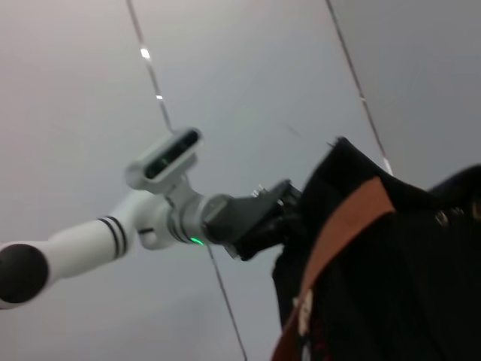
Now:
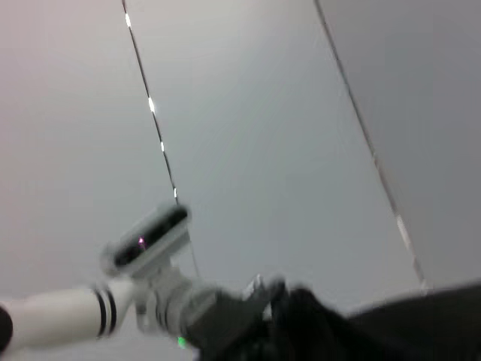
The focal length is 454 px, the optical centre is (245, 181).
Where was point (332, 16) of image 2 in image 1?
out of view
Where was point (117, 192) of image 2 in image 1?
[119, 142]
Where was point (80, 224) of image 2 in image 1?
[86, 174]
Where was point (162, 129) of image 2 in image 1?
[158, 80]
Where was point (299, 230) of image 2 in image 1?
[292, 174]
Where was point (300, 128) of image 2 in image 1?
[291, 75]
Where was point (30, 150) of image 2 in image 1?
[32, 104]
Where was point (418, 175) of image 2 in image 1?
[404, 118]
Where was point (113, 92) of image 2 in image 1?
[108, 45]
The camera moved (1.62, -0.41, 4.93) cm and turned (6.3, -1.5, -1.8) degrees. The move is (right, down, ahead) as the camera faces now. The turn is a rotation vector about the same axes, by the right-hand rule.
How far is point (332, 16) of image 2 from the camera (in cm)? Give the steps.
Same point in image 1: out of view, so can't triangulate
Depth by eye ≈ 92.4 cm
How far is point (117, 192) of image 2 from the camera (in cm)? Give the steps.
Same point in image 1: (119, 142)
Lens distortion: small
With the camera's turn undone = (119, 142) rotated by (-6.3, 1.5, 1.8) degrees = (133, 188)
Disparity in x = 133 - 117 = 16 px
Pixels from centre = 133 - 245 = -112 px
Depth = (focal length × move right - pixels from centre × move ahead) / disparity = (454 × 1.62 - (-112) × 4.93) / 16 = (735.48 - (-552.16)) / 16 = 1287.64 / 16 = 80.5 cm
